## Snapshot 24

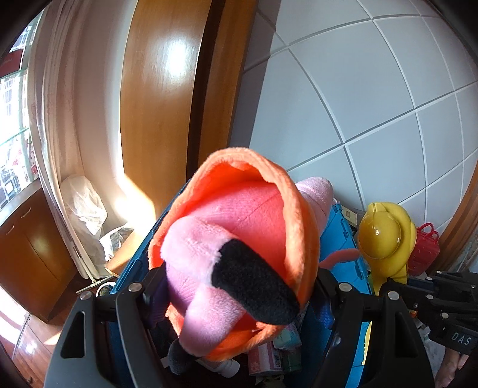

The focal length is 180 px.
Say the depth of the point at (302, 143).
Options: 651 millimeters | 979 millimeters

651 millimeters

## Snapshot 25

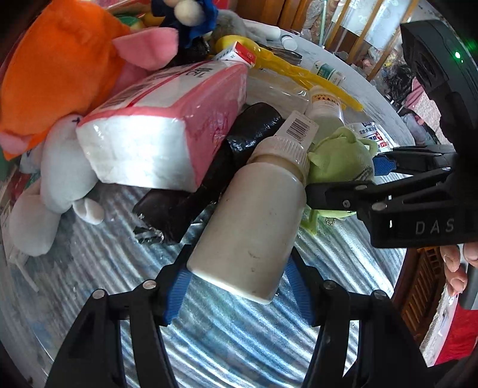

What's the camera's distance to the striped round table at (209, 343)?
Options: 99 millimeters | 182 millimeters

99 millimeters

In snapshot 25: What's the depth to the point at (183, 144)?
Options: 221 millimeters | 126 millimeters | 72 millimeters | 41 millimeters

72 millimeters

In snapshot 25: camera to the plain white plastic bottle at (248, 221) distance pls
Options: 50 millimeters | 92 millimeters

92 millimeters

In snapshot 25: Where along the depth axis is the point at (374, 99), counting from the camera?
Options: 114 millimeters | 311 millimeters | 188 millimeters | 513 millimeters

311 millimeters

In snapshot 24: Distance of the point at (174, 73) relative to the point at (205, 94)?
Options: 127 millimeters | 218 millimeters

127 millimeters

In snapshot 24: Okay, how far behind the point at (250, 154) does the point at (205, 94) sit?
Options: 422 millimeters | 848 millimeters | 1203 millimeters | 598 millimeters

422 millimeters

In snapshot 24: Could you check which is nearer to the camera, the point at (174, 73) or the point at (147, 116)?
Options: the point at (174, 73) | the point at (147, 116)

the point at (174, 73)

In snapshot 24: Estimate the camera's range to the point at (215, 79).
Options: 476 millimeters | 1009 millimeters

476 millimeters

